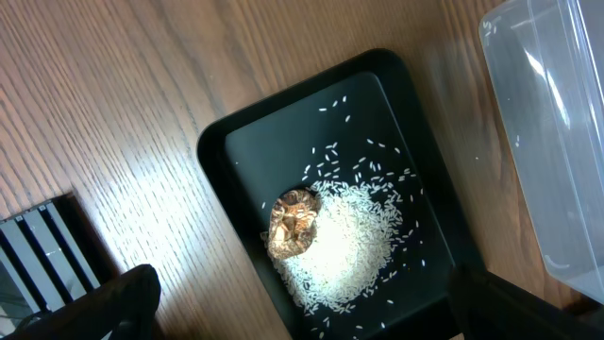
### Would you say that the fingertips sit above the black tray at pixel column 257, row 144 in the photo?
No.

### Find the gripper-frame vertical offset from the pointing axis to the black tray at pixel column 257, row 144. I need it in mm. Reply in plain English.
The TCP, moving up or down in the tool frame to center on the black tray at pixel column 257, row 144, needs to go 32 millimeters down.

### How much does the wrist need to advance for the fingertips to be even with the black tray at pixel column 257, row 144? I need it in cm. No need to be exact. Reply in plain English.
In the gripper's forward direction, the gap from the tips to the black tray at pixel column 257, row 144 measures 20 centimeters.

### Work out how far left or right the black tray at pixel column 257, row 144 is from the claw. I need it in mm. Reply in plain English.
Relative to the jaws, the side-to-side position of the black tray at pixel column 257, row 144 is 43 millimeters to the left.

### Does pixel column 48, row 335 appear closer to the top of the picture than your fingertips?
No.

